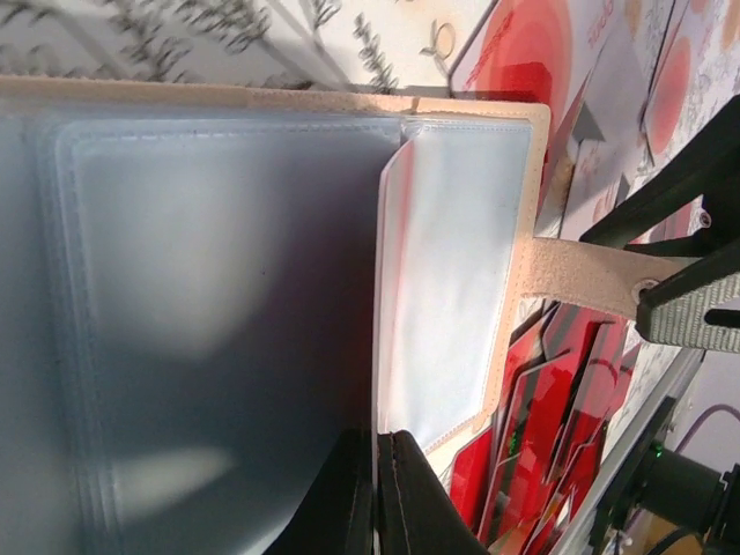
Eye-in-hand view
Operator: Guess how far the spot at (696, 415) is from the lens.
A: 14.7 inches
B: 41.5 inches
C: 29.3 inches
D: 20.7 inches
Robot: C
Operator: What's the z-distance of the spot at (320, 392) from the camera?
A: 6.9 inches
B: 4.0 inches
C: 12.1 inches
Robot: B
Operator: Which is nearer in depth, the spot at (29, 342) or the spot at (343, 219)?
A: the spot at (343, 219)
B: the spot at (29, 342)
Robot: B
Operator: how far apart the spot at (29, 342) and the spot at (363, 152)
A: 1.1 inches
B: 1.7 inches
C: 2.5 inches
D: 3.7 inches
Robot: C
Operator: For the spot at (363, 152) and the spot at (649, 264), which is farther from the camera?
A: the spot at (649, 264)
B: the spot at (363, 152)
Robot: A
